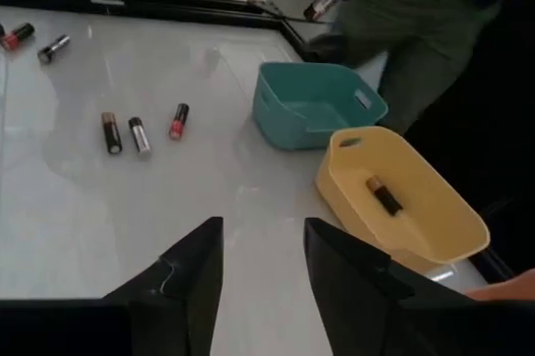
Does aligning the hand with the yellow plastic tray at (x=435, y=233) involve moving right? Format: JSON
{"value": true}

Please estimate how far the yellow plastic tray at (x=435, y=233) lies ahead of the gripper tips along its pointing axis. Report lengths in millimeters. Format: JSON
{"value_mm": 194}

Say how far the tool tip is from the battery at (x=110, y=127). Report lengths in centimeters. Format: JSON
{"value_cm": 26.1}

